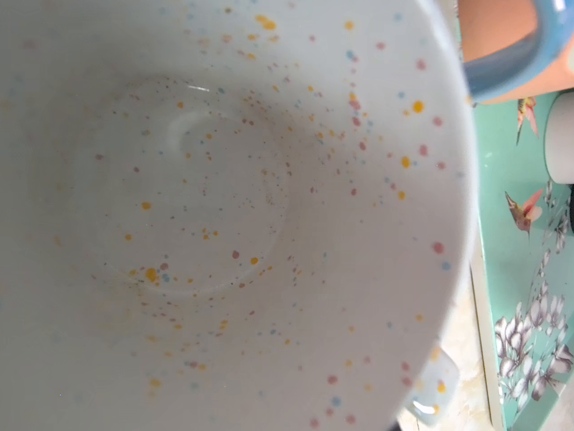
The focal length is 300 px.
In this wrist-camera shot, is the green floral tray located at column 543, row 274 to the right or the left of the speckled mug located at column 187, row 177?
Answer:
right
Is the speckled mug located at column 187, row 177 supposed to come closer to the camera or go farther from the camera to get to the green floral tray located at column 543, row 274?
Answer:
farther
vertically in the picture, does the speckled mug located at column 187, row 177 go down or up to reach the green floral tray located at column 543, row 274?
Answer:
down
